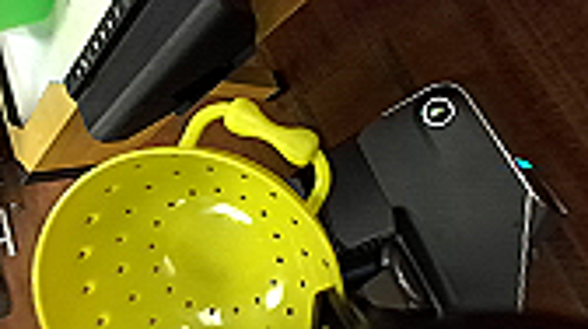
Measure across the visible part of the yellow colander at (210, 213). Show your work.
Actual span ≈ 12.7 cm
Edge pixels: (54, 213), (313, 213)
Span in the image = 313 - 54 = 259 px
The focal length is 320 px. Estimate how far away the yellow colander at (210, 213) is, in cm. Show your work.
Distance = focal length × actual span / span in the image = 320 × 12.7 / 259 = 15.7 cm
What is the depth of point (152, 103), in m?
0.308
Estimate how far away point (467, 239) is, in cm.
56.8
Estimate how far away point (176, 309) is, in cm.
16.5
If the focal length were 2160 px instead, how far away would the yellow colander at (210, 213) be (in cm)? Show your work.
Distance = focal length × actual span / span in the image = 2160 × 12.7 / 259 = 105.9 cm
